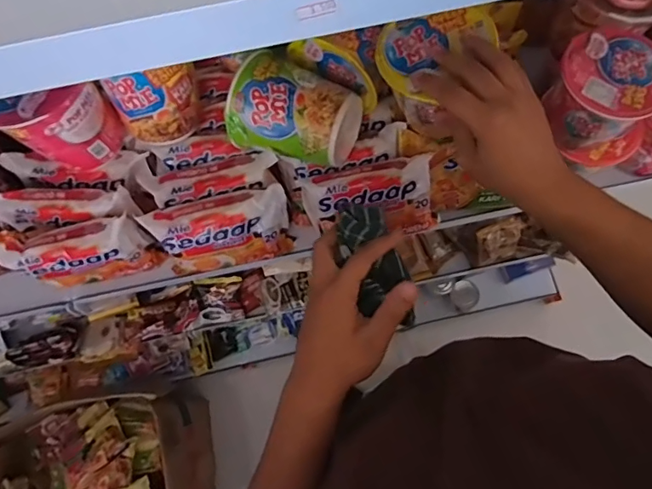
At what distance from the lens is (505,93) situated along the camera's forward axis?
1.238 ft

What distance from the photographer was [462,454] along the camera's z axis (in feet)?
0.957

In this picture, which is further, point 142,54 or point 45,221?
point 45,221

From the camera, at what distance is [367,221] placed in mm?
417

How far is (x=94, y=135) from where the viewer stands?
507 mm

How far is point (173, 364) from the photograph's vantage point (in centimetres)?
133.6

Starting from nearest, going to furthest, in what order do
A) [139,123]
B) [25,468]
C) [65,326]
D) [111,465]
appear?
1. [139,123]
2. [65,326]
3. [111,465]
4. [25,468]

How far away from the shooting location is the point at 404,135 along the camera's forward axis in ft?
1.712

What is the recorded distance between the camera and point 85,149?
0.511 m

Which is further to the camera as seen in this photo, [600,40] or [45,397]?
[45,397]

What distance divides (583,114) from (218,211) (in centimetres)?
36.2

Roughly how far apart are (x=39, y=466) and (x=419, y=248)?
111.2 cm

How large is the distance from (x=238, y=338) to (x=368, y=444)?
1.007m

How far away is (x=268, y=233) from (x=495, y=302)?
94.5 centimetres

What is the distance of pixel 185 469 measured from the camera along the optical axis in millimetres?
1152

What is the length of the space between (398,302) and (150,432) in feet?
3.272

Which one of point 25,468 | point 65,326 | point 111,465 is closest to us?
point 65,326

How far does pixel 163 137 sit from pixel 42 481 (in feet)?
3.930

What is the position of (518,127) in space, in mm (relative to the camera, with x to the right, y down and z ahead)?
(154, -94, 375)

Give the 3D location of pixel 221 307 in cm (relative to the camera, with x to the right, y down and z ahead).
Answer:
(-19.5, 11.8, 94.7)

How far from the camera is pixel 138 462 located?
1.169 m

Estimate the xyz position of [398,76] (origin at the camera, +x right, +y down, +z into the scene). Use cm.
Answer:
(6.4, -14.8, 41.7)

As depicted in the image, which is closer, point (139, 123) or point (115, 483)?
point (139, 123)
